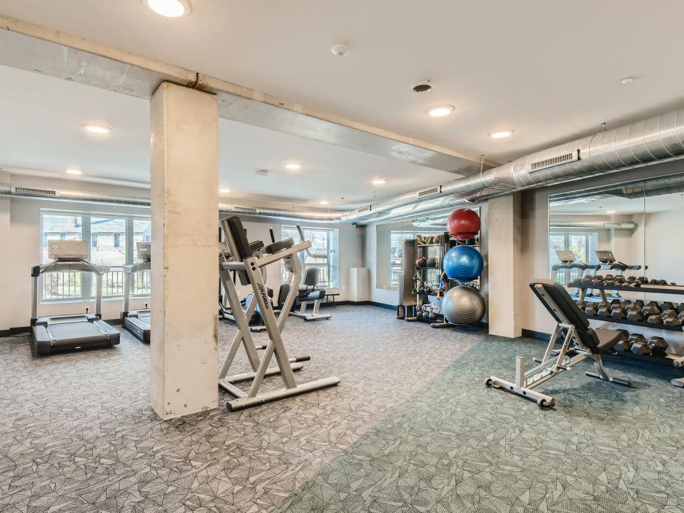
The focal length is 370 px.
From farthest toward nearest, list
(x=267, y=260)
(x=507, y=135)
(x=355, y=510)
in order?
(x=507, y=135) > (x=267, y=260) > (x=355, y=510)

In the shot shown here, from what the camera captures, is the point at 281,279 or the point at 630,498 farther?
the point at 281,279

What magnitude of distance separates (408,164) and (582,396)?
11.8 feet

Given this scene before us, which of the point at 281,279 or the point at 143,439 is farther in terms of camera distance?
the point at 281,279

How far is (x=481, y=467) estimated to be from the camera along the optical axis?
86.1 inches

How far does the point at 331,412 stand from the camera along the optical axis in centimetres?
294

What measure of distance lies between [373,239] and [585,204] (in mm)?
5464

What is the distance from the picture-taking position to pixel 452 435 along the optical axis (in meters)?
2.58

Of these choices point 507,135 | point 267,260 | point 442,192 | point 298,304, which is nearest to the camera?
point 267,260

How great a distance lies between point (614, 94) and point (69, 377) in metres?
5.74

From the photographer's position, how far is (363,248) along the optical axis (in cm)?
1045

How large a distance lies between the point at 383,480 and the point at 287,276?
7.33 meters

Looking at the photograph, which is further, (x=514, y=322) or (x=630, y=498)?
(x=514, y=322)

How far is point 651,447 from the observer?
2.44 m

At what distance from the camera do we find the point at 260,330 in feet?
20.6

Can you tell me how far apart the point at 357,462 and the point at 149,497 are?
1132 millimetres

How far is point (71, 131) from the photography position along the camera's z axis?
4.02 meters

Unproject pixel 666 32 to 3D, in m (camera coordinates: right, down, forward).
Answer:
(1.99, -1.37, 2.32)

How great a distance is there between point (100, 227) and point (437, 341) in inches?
253

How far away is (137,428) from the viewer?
102 inches

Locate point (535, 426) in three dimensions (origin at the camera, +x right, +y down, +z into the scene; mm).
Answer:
(1405, 1239, 2736)

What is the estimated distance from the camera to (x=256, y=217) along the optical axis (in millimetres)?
8619

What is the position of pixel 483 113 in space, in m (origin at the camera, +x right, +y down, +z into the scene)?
(1.34, -1.37, 3.57)
